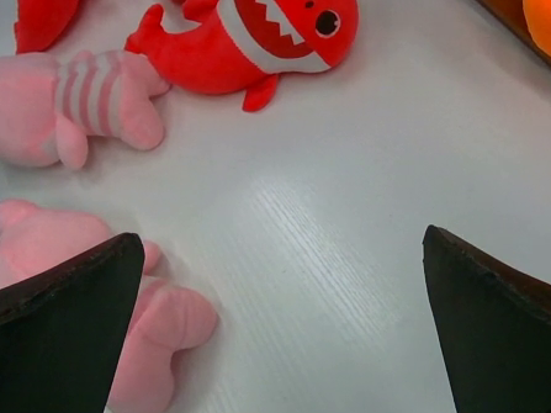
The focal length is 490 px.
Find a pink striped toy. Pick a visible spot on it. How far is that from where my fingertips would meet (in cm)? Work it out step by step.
Where the fingertips would meet: pixel (281, 241), depth ≈ 14.9 cm
Pink striped toy: pixel (33, 107), depth ≈ 42.4 cm
Forward = object depth - fingertip depth = 42.4 - 14.9 = 27.5 cm
Right of the fingertips ≈ -22.7 cm
Down from the fingertips ≈ -8.1 cm
Total distance = sqrt(forward^2 + right^2 + down^2) = sqrt(27.5^2 + (-22.7)^2 + (-8.1)^2) = 36.6 cm
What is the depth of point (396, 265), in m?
0.366
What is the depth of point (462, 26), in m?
0.463
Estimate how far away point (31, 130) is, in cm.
42.6
